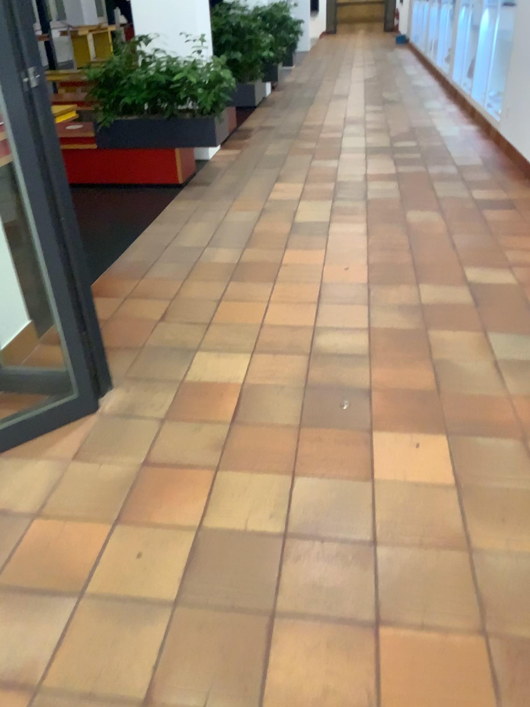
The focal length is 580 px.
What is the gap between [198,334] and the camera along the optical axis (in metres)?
2.73

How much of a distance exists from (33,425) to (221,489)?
0.74 m

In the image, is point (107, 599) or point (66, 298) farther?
point (66, 298)

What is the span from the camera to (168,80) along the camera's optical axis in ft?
14.4

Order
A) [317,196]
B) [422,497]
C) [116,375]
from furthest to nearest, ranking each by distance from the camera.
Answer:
[317,196]
[116,375]
[422,497]

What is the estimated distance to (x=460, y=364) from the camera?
7.98ft

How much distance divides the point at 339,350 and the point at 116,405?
98 centimetres

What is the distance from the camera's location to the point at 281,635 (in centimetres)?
140

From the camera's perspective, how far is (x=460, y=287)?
3084 millimetres

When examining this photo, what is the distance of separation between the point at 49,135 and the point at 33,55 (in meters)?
0.23

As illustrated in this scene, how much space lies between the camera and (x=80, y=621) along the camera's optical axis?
1.47 m

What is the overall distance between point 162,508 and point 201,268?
1.90 m

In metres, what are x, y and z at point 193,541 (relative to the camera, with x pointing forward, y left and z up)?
(1.68, 0.20, -0.56)

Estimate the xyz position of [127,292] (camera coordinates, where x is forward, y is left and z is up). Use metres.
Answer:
(3.16, 0.74, 0.29)

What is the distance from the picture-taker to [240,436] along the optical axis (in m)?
2.08

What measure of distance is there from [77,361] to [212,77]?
3.26 metres

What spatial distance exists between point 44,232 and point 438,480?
1.51 m

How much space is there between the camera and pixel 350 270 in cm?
331

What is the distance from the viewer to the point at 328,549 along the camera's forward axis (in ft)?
5.36

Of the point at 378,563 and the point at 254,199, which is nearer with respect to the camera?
the point at 378,563

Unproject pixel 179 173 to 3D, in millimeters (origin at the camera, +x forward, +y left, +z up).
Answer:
(4871, 705, 1434)

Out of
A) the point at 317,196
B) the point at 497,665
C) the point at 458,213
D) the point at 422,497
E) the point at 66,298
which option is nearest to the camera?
the point at 497,665

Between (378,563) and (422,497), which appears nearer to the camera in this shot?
(378,563)
